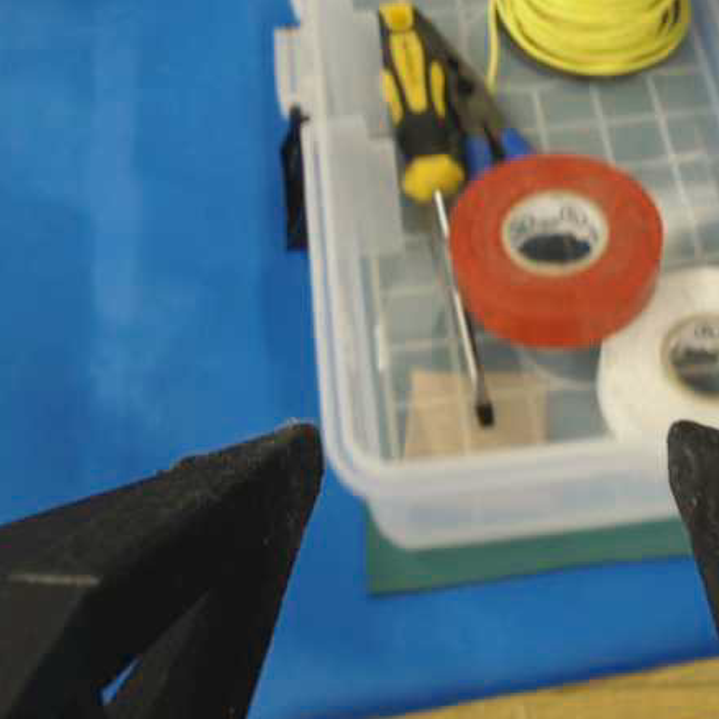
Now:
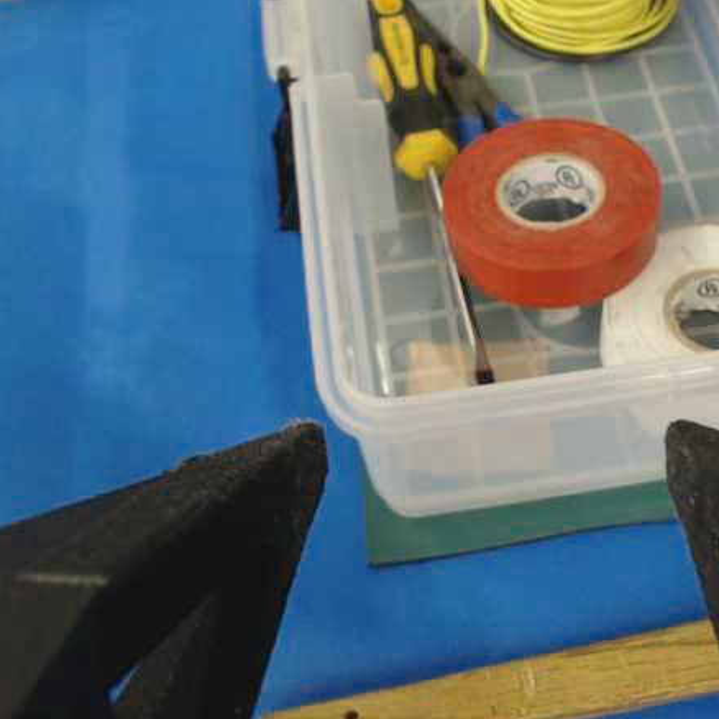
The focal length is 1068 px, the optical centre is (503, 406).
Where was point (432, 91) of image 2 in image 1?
[441, 113]
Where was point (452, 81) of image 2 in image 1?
[460, 101]
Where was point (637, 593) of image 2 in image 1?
[624, 631]
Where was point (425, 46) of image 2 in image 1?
[435, 66]
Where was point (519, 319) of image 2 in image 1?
[519, 352]
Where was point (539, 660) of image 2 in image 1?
[530, 696]
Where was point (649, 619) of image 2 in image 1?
[634, 657]
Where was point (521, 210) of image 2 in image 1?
[525, 247]
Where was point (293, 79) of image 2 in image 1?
[305, 118]
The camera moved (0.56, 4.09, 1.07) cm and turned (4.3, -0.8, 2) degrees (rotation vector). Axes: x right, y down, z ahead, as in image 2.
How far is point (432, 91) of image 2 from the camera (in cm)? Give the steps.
Match in image 1: (441, 113)
Lens distortion: small
Corrected for the turn = (441, 113) rotated by (-4.3, 0.8, -2) degrees = (448, 200)
Shift in y = 200 − 91 = 109 px
Pixels from centre = 200 − 406 = -206 px
Depth = (focal length × move down − pixels from centre × move ahead) ÷ shift = (1068 × 4.09 − (-206) × 1.07) ÷ 109 = (4368.12 − (-220.42)) ÷ 109 = 4588.54 ÷ 109 = 42.1 cm
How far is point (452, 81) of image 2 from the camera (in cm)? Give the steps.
Match in image 1: (460, 101)
Lens distortion: small
Corrected for the turn = (460, 101) rotated by (-4.3, 0.8, -2) degrees = (467, 188)
Shift in y = 188 − 81 = 107 px
Pixels from centre = 188 − 406 = -218 px
Depth = (focal length × move down − pixels from centre × move ahead) ÷ shift = (1068 × 4.09 − (-218) × 1.07) ÷ 107 = (4368.12 − (-233.26)) ÷ 107 = 4601.38 ÷ 107 = 43.0 cm
